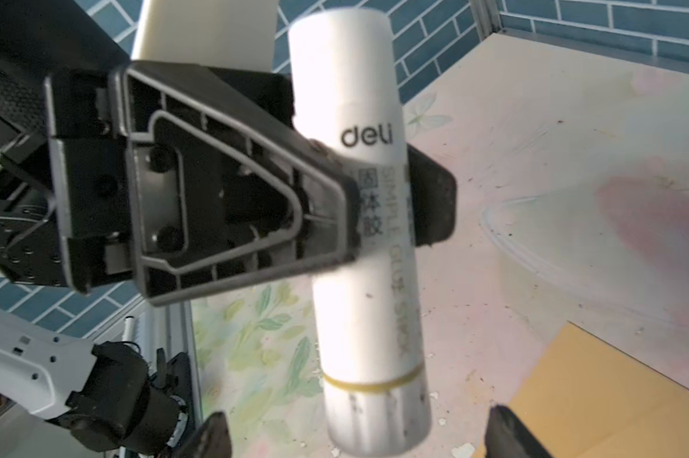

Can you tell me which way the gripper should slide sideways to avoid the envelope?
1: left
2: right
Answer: 1: left
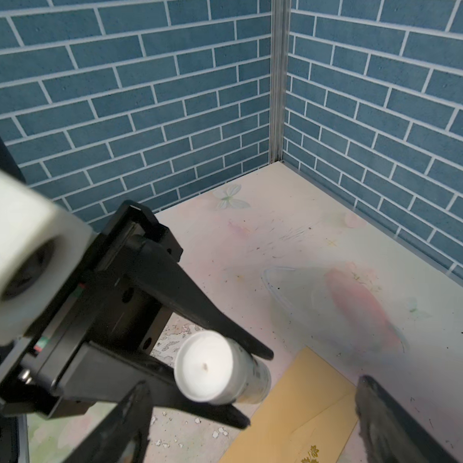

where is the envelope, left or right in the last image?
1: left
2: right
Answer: 2: right
